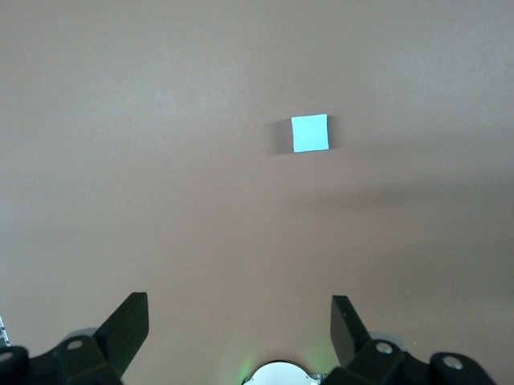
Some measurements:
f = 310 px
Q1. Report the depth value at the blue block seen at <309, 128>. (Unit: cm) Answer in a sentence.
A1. From where the picture was taken, the blue block seen at <309, 128> is about 52.9 cm away.

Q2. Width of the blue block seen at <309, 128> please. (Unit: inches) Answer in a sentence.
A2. A gripper closing on the blue block seen at <309, 128> needs an opening of about 2.3 in.

